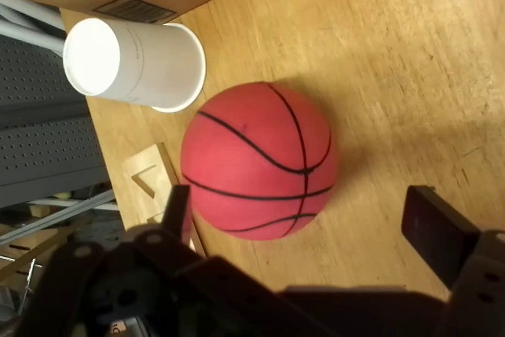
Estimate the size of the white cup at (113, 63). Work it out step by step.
Real span: about 12.9 cm
Edges: (63, 60), (205, 70)
Apparent span = sqrt((205 - 63)^2 + (70 - 60)^2) = 142 px
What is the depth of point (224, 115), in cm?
25.9
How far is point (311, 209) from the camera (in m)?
0.272
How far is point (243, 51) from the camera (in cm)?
36.9
